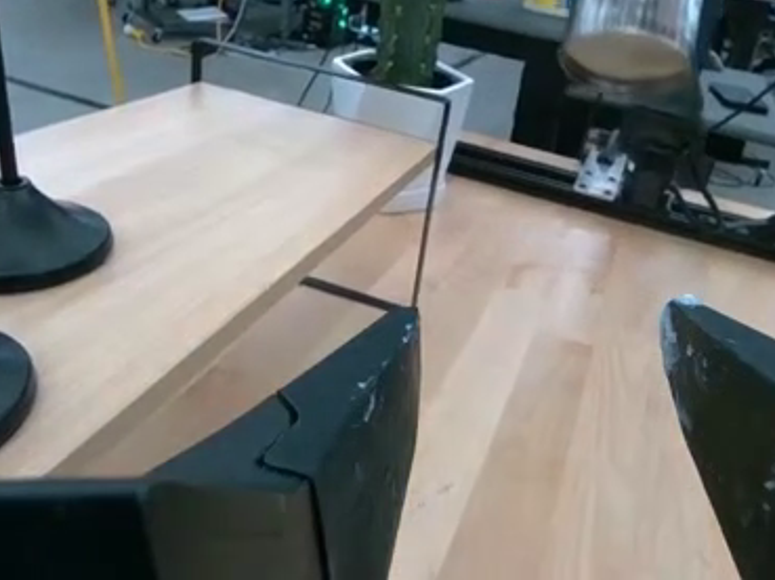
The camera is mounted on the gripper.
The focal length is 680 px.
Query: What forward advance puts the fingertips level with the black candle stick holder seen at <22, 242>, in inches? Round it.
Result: 6 in
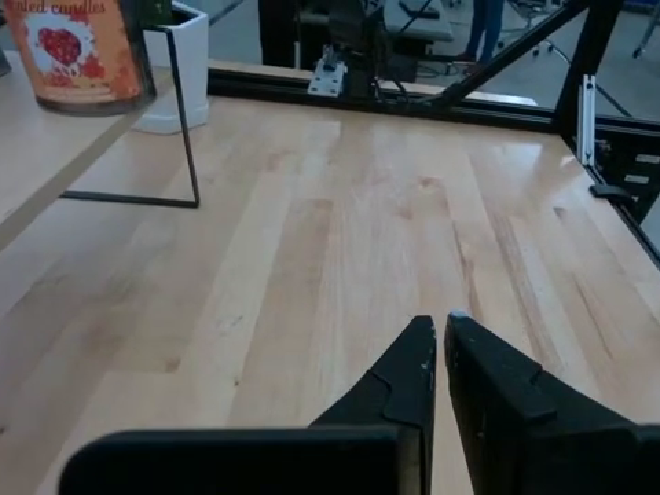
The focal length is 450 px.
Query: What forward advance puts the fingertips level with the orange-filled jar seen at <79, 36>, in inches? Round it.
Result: 8 in
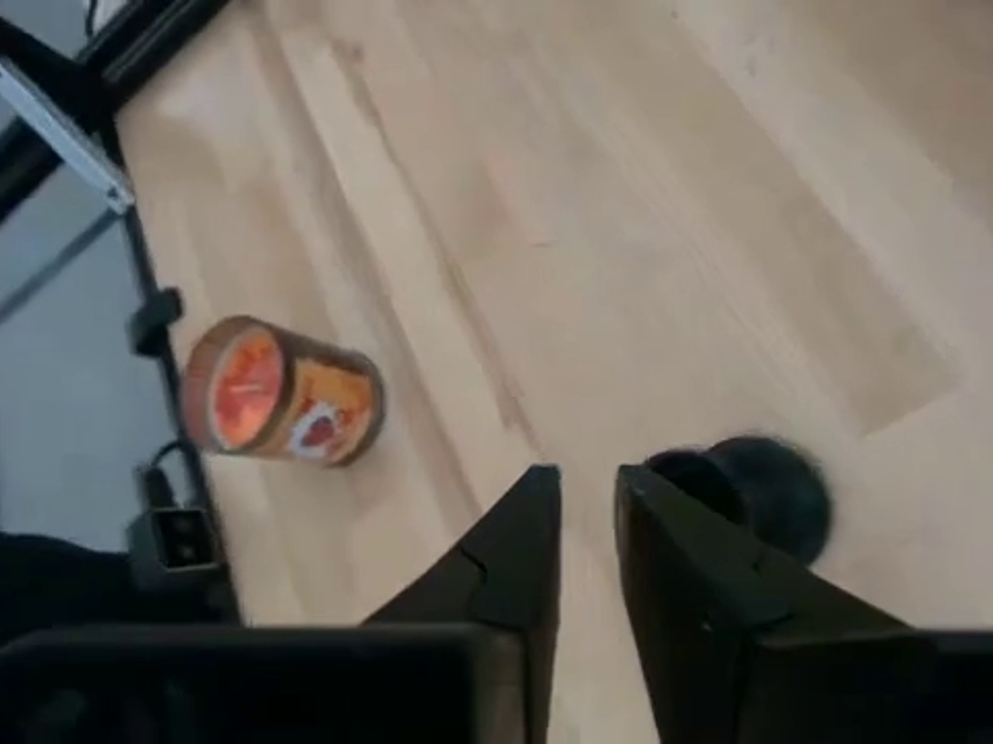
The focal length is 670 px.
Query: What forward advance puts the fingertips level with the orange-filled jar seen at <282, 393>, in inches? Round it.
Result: 9 in
